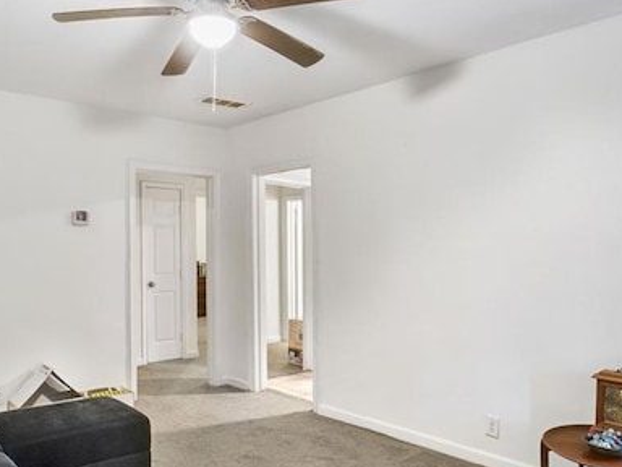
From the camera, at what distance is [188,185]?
22.5 ft

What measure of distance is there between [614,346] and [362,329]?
1.74m

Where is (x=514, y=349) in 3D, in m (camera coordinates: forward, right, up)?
(3.35, 1.23, -0.71)

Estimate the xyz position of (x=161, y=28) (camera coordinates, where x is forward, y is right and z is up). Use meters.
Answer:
(2.96, -0.83, 1.12)

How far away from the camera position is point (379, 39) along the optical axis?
10.6 feet

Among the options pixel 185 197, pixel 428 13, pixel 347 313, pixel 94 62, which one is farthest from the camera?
pixel 185 197

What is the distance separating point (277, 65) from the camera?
366cm

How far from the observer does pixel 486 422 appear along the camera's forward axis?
3451 mm

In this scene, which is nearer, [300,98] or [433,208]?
[433,208]

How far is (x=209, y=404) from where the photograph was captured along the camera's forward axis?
4719 mm

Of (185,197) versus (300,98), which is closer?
(300,98)

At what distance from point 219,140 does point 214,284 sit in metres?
1.46

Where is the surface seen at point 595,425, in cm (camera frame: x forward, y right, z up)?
(278, 143, -97)

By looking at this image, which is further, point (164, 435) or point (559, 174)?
point (164, 435)

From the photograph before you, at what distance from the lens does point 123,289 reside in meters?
4.66

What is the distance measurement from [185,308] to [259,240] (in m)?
2.11

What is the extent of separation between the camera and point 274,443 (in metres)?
3.78

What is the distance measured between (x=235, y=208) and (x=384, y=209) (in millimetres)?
1877

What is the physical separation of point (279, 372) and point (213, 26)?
14.5ft

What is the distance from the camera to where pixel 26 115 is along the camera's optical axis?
4179 millimetres

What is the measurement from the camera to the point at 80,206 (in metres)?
4.45

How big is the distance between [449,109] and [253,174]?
2136 mm

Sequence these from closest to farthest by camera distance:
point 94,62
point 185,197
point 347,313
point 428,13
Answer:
point 428,13 < point 94,62 < point 347,313 < point 185,197
